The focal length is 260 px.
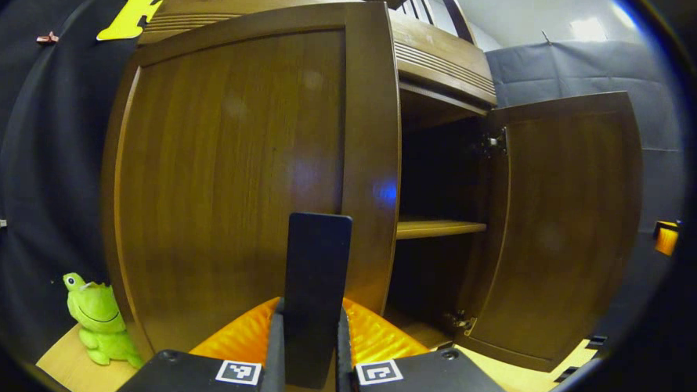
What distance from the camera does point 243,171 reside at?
0.16 m

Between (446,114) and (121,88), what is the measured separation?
491 millimetres

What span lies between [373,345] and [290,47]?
0.21 meters

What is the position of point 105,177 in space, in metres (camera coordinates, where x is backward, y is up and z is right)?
(-0.161, 0.017, -0.239)

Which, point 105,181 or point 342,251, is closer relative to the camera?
point 342,251

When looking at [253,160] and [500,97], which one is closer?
[253,160]

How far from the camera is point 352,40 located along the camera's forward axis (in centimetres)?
14.8

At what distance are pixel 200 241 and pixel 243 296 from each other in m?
0.06

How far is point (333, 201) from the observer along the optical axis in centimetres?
15.5

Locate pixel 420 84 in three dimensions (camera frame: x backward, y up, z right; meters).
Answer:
(-0.320, 0.180, 0.110)

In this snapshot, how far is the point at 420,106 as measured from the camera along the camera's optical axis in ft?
1.26

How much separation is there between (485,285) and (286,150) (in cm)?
42.9

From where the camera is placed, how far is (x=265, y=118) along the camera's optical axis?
0.16 m

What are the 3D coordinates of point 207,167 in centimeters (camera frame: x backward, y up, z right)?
(-16.1, 2.3, -10.2)

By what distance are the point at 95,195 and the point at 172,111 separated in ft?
1.95

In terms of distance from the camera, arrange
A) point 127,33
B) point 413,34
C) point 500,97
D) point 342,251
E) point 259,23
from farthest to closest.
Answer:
1. point 500,97
2. point 127,33
3. point 413,34
4. point 259,23
5. point 342,251

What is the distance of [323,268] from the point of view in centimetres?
11.5

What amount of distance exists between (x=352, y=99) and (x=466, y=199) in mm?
379

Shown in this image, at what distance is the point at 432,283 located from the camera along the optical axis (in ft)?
1.70

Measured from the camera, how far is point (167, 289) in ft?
0.55

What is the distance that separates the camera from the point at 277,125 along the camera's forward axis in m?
0.16

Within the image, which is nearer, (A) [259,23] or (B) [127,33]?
(A) [259,23]

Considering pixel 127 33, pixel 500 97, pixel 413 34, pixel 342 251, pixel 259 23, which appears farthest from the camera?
pixel 500 97
